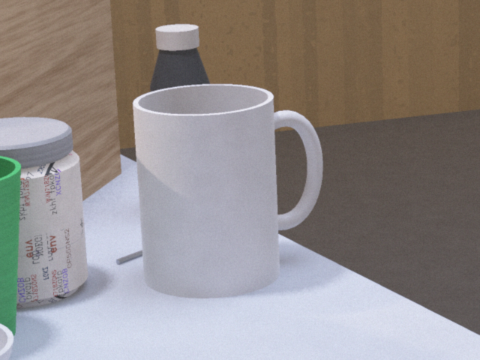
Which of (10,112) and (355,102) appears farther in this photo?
(355,102)

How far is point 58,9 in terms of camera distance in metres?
1.07

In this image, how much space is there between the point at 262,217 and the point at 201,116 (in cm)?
7.7

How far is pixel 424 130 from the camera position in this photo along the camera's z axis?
4.83 m

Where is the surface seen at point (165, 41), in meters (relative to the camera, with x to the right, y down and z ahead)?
(-0.052, -0.096, 1.048)

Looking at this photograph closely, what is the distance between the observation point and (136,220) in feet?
3.51

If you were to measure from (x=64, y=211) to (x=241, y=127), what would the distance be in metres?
0.12

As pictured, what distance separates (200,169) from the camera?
2.916ft

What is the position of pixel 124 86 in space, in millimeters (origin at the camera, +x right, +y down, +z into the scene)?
(-362, -292, 4723)

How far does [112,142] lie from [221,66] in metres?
3.64

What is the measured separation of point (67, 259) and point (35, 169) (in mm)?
61

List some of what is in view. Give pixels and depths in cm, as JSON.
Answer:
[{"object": "mug", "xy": [214, 188], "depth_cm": 89.2}]

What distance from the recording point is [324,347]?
828mm

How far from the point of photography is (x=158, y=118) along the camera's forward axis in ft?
2.92

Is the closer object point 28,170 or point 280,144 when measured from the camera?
point 28,170

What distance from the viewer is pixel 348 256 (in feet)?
12.01

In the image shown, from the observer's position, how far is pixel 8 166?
0.86 meters

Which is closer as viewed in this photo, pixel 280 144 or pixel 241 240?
pixel 241 240
